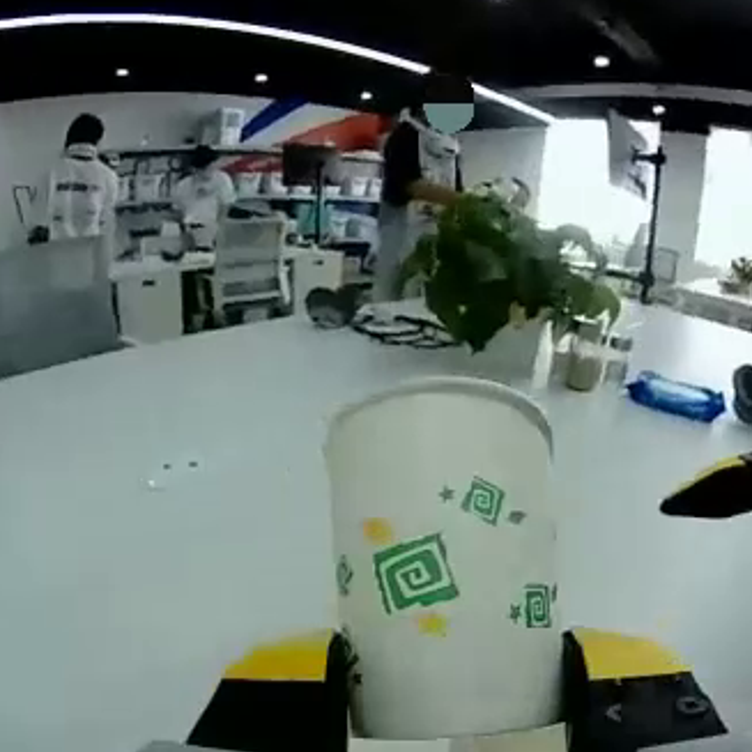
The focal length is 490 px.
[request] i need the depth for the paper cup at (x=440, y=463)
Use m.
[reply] 0.107 metres.
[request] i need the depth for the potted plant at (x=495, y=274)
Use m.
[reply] 0.748 metres.
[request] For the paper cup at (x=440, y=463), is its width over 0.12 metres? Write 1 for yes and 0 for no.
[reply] 0
